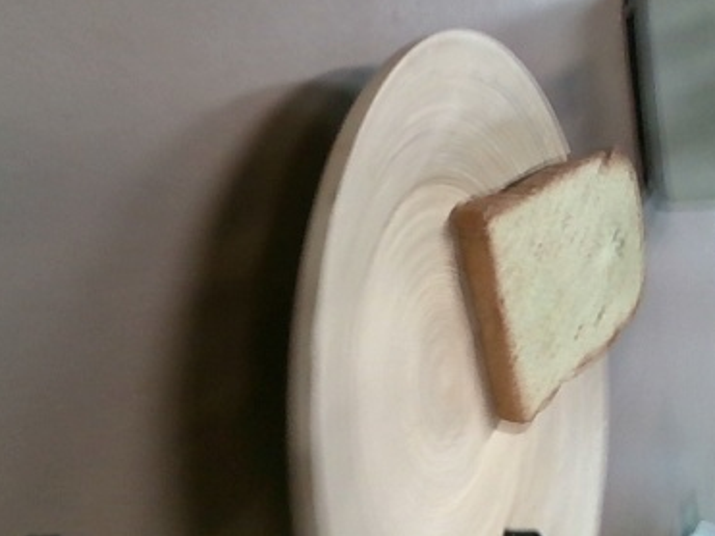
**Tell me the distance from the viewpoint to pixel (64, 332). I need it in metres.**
About 0.182m.

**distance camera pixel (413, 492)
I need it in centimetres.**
Roughly 28.9cm.

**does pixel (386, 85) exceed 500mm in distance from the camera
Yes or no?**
no

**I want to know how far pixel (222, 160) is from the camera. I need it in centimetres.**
Roughly 23.5cm from the viewpoint.

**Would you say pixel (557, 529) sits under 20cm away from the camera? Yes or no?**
no

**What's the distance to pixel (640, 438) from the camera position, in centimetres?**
It's 73.1cm away.

